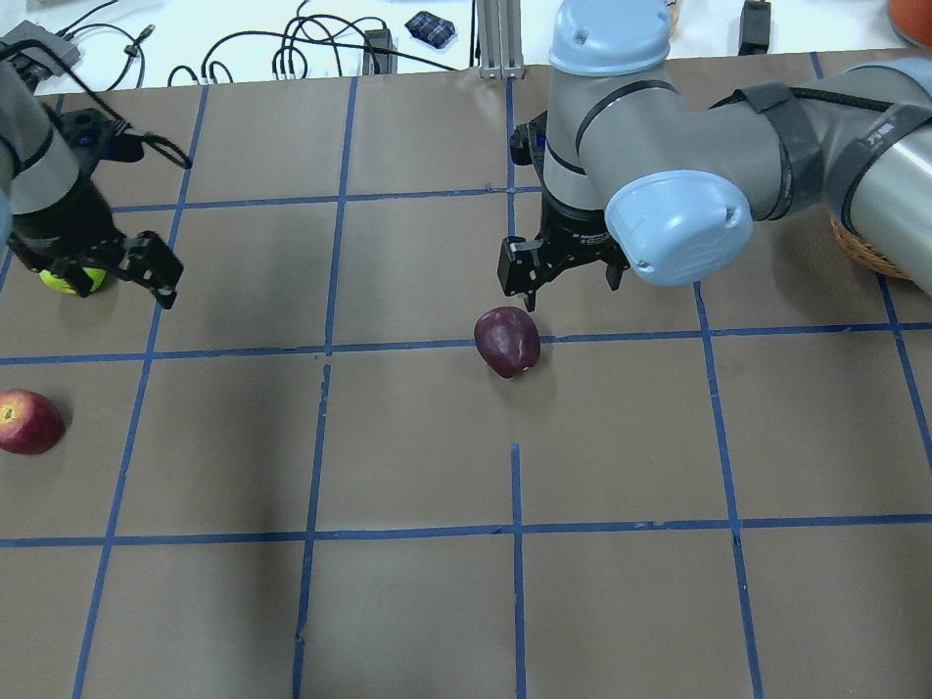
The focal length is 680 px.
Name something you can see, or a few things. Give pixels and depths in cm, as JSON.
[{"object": "red yellow apple", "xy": [18, 421], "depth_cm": 80.6}, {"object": "black power adapter", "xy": [380, 54], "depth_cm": 117.2}, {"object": "dark blue pouch", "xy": [432, 30], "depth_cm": 120.9}, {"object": "aluminium frame post", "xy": [498, 22], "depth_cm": 97.7}]
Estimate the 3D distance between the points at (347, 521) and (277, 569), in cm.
9.2
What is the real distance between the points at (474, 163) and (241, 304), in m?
0.387
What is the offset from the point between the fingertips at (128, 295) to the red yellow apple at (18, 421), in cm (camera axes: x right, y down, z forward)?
-18.2, 14.1, 9.6
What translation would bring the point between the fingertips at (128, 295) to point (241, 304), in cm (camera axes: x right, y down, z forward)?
3.2, -0.5, 22.6
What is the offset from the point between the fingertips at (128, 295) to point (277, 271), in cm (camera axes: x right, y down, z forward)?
7.8, -5.2, 23.8
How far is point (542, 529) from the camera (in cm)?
78.0
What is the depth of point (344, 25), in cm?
123.9
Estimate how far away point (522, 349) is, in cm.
81.0
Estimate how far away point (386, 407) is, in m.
0.859
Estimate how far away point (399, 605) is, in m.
0.760
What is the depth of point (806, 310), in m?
0.879
